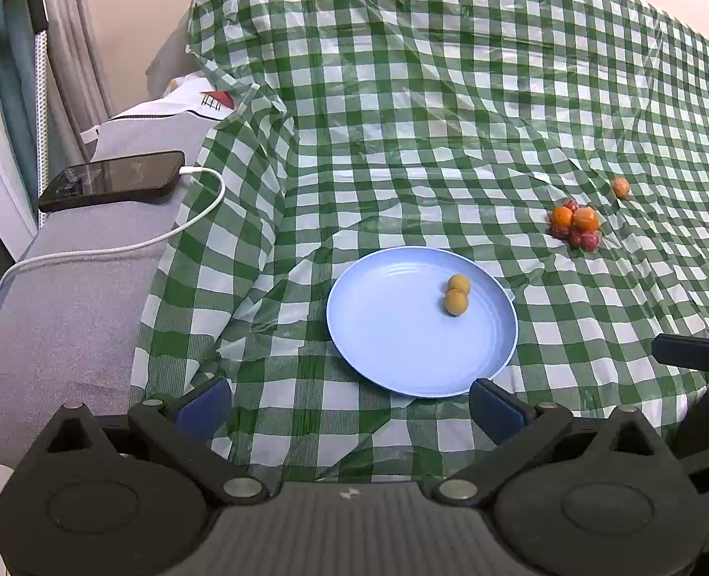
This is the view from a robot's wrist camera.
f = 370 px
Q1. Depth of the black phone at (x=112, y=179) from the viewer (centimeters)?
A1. 29.2 centimeters.

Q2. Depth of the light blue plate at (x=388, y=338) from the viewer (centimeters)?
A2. 36.8 centimeters.

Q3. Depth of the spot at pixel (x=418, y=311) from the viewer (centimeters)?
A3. 39.2 centimeters.

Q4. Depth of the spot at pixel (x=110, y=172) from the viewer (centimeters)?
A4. 30.2 centimeters.

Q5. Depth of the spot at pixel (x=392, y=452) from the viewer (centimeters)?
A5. 28.0 centimeters.

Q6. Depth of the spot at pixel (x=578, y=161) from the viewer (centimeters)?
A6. 61.6 centimeters.

